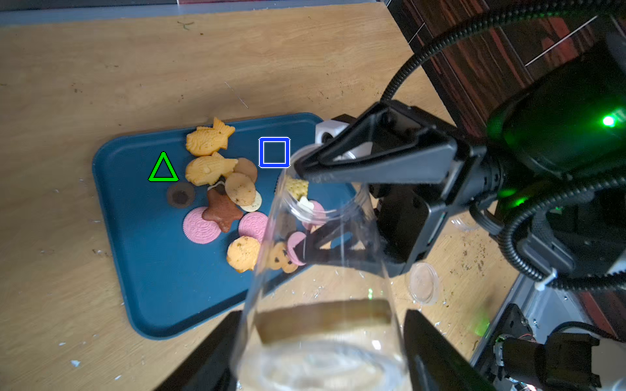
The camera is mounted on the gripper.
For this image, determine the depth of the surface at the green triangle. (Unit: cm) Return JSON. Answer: {"value_cm": 27.4}
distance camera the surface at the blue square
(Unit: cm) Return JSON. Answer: {"value_cm": 34.0}
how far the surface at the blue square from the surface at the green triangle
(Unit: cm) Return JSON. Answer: {"value_cm": 14.5}
